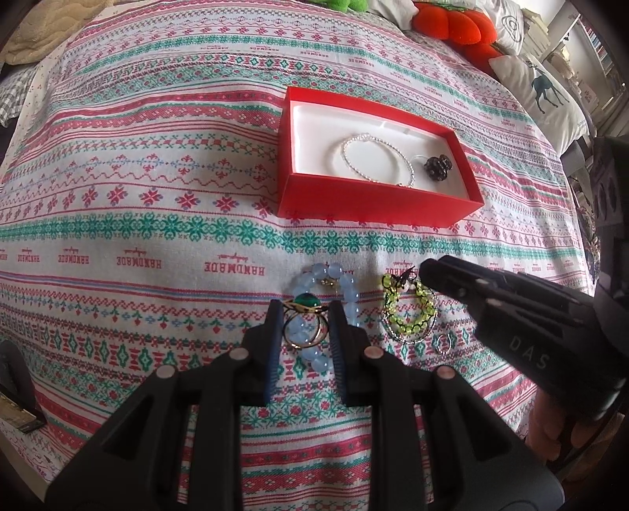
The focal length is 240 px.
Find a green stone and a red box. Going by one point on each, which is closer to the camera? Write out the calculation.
Green stone: pixel (306, 298), depth: about 12.5 cm
Red box: pixel (306, 195), depth: about 15.7 cm
Depths: 12.5 < 15.7
Closer to the camera: green stone
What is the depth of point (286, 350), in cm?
15.0
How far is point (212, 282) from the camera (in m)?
0.147
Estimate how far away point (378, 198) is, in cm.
16.3
